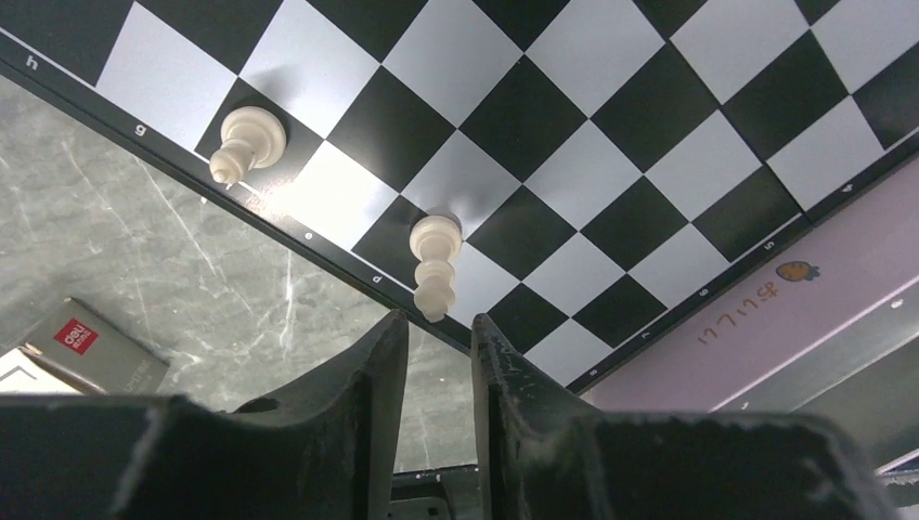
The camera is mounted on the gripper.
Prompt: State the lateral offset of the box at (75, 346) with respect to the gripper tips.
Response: Left by 157 mm.

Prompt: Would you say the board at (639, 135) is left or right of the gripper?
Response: Right.

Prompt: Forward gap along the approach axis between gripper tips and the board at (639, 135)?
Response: Approx. 57 mm.

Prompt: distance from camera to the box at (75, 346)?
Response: Approx. 197 mm.

